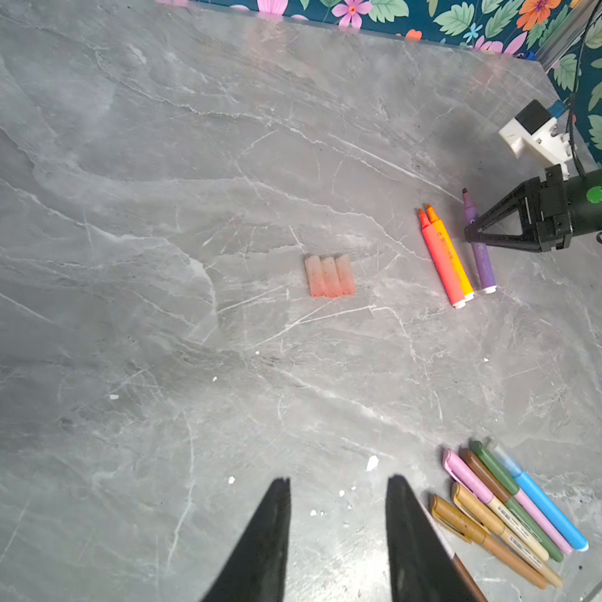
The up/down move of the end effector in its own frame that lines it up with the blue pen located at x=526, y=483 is 21.4 centimetres down.
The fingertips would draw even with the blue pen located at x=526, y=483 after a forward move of 16.3 centimetres.
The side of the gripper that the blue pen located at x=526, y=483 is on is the right.
